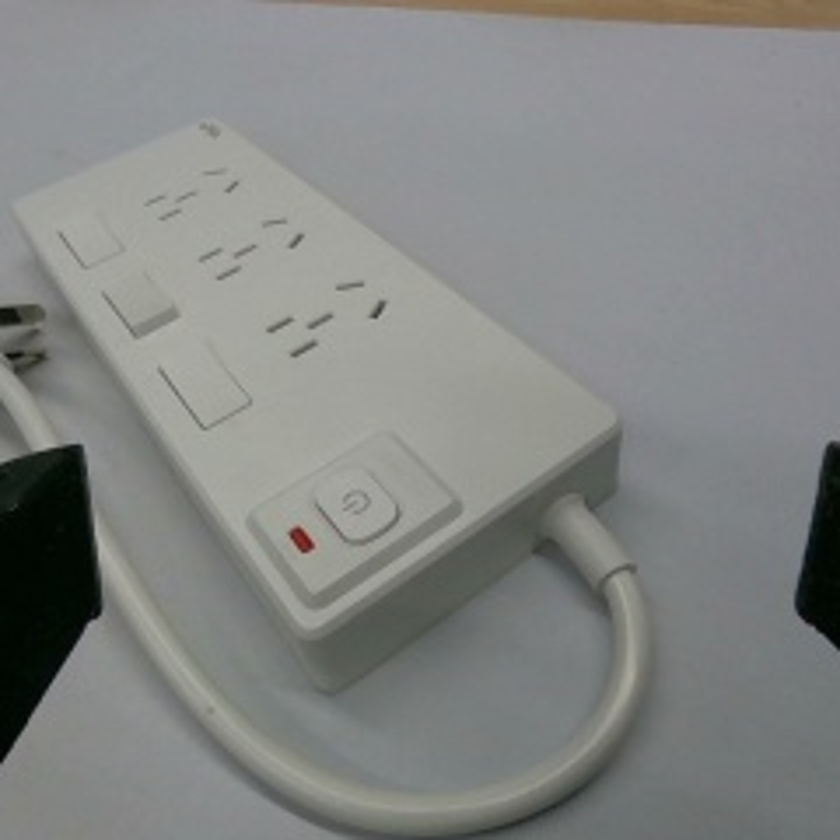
Give your best guess for how wide the strip located at (316, 369) is. [inches] Roughly is fine.
Answer:
3 inches
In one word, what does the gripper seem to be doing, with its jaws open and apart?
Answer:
Grasping
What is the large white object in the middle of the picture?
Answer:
A power strip
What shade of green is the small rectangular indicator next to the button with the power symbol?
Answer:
It's red, not green.
